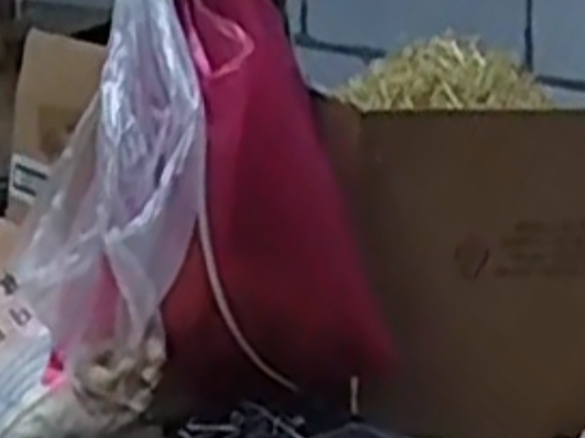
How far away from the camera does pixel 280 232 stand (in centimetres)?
80.2

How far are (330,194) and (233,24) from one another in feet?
0.393

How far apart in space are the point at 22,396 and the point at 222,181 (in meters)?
0.233

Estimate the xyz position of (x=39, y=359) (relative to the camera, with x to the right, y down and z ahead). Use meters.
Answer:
(-0.169, 0.095, 0.911)

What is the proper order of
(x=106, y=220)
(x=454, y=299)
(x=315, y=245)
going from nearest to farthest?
(x=106, y=220) < (x=315, y=245) < (x=454, y=299)

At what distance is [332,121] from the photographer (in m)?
0.840

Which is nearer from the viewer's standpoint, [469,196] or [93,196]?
[93,196]

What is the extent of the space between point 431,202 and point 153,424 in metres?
0.221

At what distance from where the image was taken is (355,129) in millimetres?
836

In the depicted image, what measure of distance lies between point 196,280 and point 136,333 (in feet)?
0.152

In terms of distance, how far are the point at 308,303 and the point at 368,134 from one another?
4.50 inches

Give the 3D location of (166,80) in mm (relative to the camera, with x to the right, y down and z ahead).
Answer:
(-70, -77, 748)

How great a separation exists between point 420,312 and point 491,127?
0.168 metres

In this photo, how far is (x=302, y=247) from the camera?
2.643 feet

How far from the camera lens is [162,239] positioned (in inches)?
28.90

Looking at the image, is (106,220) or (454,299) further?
(454,299)

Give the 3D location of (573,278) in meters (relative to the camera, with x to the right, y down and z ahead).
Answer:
(0.190, 0.040, 0.895)

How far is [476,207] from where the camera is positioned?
2.781 ft

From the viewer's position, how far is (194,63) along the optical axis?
2.474ft

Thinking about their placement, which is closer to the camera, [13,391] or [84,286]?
[84,286]

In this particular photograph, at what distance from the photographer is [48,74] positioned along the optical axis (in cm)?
125.9

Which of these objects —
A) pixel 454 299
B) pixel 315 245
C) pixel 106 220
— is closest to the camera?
pixel 106 220

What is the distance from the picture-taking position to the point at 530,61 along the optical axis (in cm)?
277.5
